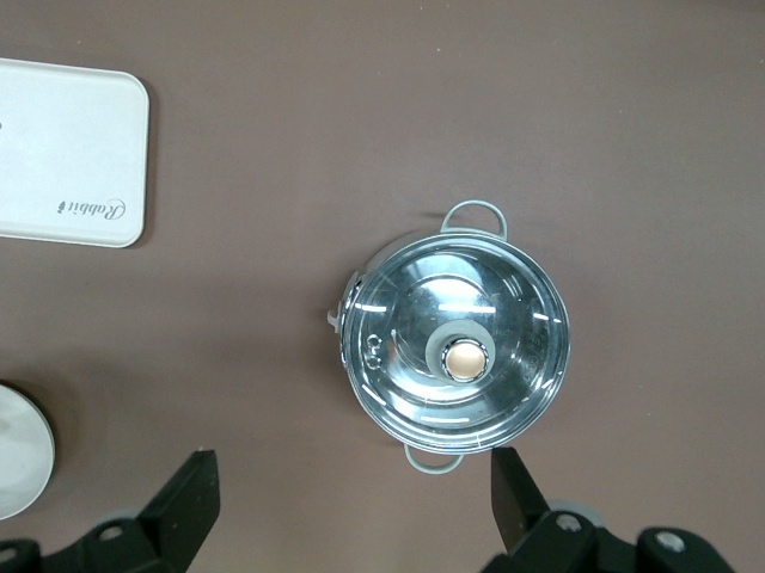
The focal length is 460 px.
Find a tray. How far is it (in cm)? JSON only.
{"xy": [66, 151], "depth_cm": 59.5}
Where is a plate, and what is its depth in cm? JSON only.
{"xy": [18, 460], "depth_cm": 63.8}
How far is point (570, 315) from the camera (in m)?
0.633
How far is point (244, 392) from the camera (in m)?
0.640
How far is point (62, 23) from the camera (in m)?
0.581
